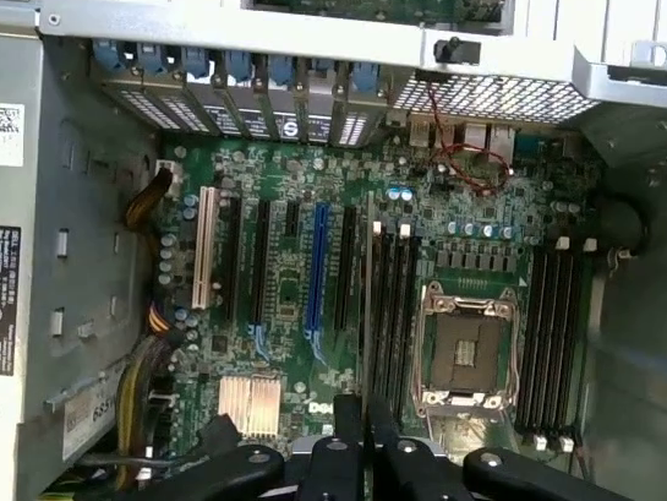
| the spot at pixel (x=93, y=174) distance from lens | 25.5 cm |
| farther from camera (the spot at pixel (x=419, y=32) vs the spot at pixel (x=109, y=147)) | the spot at pixel (x=109, y=147) |
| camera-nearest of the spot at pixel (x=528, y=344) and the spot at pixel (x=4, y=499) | the spot at pixel (x=4, y=499) |
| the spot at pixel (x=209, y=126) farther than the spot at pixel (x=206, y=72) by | 9.1 cm |
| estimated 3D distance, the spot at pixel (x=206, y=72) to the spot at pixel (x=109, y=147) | 8.2 cm |
